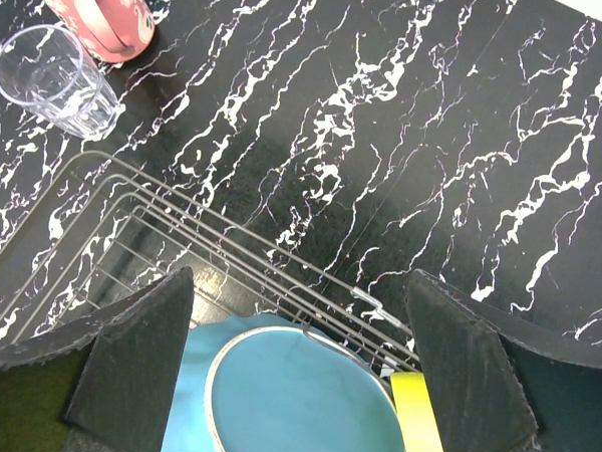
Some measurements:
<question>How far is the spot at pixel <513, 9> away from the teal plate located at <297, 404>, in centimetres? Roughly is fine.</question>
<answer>48 centimetres</answer>
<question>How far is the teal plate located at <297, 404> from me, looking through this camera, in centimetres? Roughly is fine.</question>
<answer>25 centimetres</answer>
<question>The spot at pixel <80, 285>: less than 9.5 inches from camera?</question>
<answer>nope</answer>
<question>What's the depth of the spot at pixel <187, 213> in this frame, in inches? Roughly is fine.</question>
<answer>16 inches</answer>
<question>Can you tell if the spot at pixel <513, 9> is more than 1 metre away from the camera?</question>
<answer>nope</answer>
